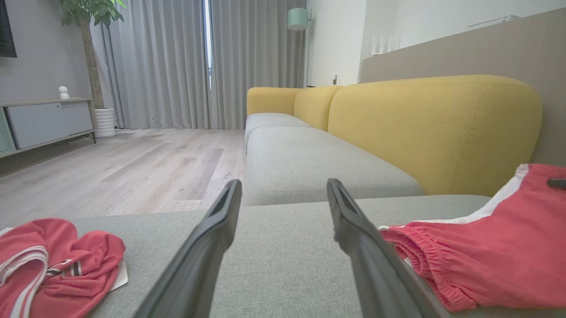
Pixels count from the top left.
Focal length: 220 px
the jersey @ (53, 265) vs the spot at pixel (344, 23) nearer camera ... the jersey @ (53, 265)
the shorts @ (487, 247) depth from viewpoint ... 0.23 m
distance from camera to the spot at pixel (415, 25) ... 1.49 m
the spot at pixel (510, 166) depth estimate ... 0.65 m
